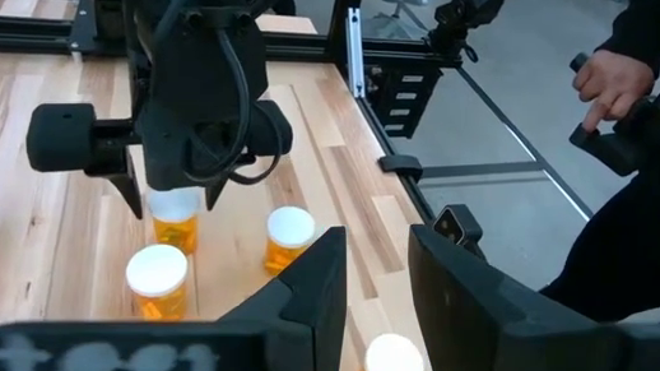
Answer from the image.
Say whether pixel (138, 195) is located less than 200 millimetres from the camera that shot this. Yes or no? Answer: No.
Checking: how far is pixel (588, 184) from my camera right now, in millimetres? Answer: It's roughly 2124 millimetres from the lens.
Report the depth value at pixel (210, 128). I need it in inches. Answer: About 10.6 inches.
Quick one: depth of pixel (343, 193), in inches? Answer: Roughly 20.9 inches.
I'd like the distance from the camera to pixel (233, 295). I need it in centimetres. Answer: Roughly 40.3 centimetres.
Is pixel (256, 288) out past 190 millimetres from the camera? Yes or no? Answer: Yes.
